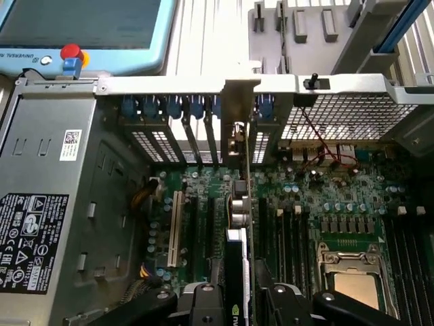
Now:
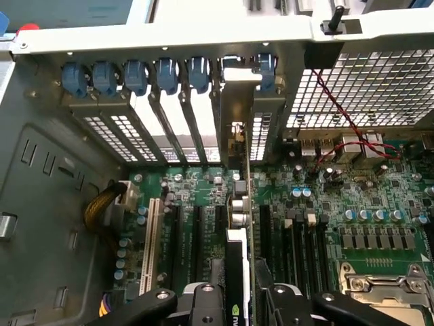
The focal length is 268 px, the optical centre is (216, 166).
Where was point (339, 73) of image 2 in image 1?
[318, 106]
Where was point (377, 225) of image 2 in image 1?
[347, 215]
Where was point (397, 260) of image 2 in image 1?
[360, 241]
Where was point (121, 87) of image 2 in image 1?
[161, 111]
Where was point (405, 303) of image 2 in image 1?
[363, 272]
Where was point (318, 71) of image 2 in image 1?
[302, 108]
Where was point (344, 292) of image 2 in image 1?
[320, 264]
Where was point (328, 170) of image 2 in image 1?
[312, 172]
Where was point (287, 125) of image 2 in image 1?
[281, 137]
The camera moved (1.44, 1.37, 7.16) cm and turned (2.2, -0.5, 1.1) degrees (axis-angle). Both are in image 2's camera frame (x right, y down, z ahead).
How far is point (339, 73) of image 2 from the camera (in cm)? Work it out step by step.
Match in image 1: (318, 106)
Lens distortion: small
Corrected for the turn = (318, 106) rotated by (-2.2, 0.5, -1.1) degrees = (319, 115)
Shift in y = 115 − 73 = 42 px
Pixels from centre = 115 − 166 = -51 px
Depth = (focal length × move down − pixels from centre × move ahead) ÷ shift = (268 × 1.37 − (-51) × 7.16) ÷ 42 = (367.16 − (-365.16)) ÷ 42 = 732.32 ÷ 42 = 17.4 cm
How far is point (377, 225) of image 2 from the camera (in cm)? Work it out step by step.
Match in image 1: (347, 215)
Lens distortion: small
Corrected for the turn = (347, 215) rotated by (-2.2, 0.5, -1.1) degrees = (352, 223)
Shift in x = 352 − 377 = -25 px
Pixels from centre = 352 − 216 = 136 px
Depth = (focal length × move right − pixels from centre × move ahead) ÷ shift = (268 × 1.44 − 136 × 7.16) ÷ (-25) = (385.92 − 973.76) ÷ (-25) = -587.84 ÷ (-25) = 23.5 cm
